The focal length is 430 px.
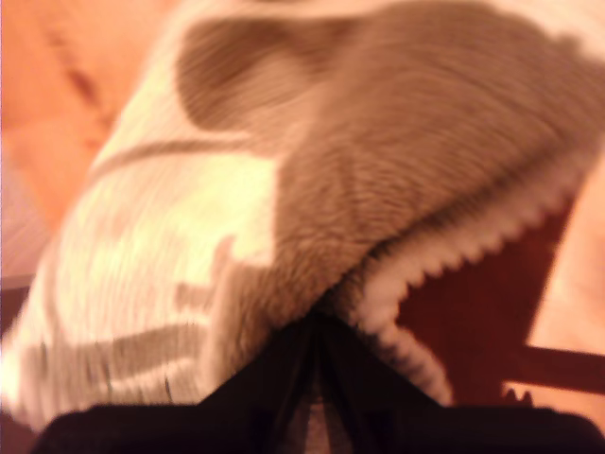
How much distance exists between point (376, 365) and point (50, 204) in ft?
0.421

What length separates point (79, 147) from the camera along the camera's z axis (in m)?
0.149

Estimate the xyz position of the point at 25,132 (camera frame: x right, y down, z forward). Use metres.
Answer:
(-0.101, -0.034, 0.154)

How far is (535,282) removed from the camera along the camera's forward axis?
0.114 m

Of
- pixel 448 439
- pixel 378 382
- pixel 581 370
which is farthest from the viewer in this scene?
pixel 581 370

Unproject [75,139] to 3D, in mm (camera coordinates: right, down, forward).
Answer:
(-80, -30, 149)

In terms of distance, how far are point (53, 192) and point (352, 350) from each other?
12.1 centimetres

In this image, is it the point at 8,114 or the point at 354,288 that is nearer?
the point at 354,288

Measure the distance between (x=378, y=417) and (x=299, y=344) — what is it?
0.041m

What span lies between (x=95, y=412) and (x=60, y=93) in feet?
0.424

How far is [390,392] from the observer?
82mm

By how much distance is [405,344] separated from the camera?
0.387ft

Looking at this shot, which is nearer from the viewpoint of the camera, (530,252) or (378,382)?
(378,382)

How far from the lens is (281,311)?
12.3 centimetres

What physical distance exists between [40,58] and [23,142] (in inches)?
1.19

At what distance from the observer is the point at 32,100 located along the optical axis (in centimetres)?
15.2

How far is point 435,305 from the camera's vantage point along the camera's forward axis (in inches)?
4.76

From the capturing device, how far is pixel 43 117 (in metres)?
0.152

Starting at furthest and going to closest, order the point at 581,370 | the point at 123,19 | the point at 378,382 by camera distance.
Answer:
the point at 123,19 → the point at 581,370 → the point at 378,382

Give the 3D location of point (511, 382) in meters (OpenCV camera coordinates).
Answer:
(0.055, 0.042, 0.117)

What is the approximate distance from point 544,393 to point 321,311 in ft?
0.207

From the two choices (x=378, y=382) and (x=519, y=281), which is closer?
(x=378, y=382)

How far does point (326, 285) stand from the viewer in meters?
0.123
